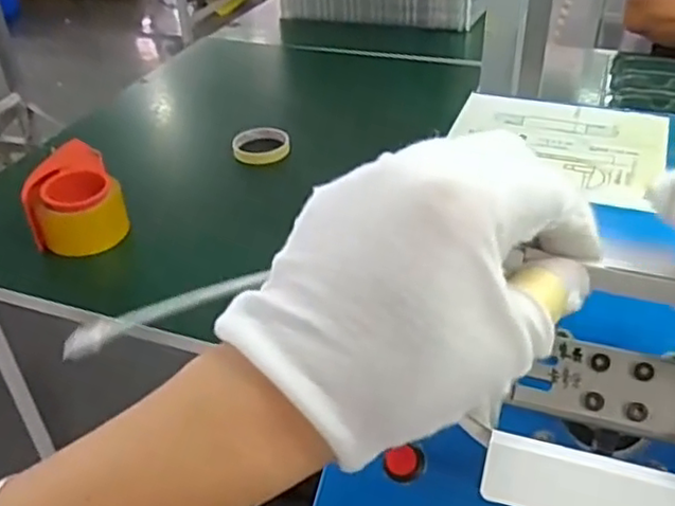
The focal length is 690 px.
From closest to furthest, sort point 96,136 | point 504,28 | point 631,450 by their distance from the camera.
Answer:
point 631,450, point 504,28, point 96,136

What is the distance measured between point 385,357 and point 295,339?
0.081 ft

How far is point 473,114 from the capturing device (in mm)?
453

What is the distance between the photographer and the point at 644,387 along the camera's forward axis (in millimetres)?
251

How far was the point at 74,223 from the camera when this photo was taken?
825 millimetres

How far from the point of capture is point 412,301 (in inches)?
7.04

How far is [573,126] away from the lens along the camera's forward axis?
43.5 centimetres

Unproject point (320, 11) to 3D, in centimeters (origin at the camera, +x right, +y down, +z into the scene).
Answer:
(-3.6, -52.3, 149.1)

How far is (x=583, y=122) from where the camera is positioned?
1.440 feet

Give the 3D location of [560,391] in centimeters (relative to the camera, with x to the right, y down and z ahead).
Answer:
(8.4, 5.2, 25.9)

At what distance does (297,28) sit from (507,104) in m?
1.150

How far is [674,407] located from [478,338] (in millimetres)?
107

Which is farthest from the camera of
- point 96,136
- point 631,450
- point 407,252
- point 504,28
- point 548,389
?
point 96,136

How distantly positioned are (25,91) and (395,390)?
252.9 centimetres

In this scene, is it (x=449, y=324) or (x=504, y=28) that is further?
(x=504, y=28)

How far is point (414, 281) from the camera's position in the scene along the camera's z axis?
0.587 ft

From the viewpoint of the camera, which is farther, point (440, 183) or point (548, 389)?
point (548, 389)

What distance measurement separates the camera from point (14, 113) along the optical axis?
2420 millimetres

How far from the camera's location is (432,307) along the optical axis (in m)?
0.180

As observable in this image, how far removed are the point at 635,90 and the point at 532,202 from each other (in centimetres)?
108.5

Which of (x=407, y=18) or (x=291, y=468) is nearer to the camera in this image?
(x=291, y=468)

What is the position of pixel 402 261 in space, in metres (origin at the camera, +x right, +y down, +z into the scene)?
(0.017, 0.002, 0.180)
